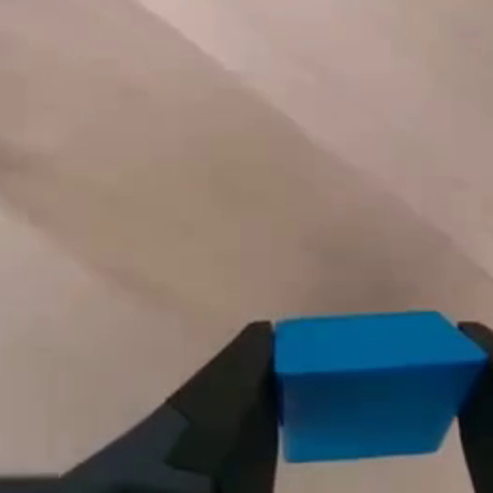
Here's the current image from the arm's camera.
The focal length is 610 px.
The blue block measures 28 millimeters across.
The estimated depth of the blue block from the camera is 88 millimeters.
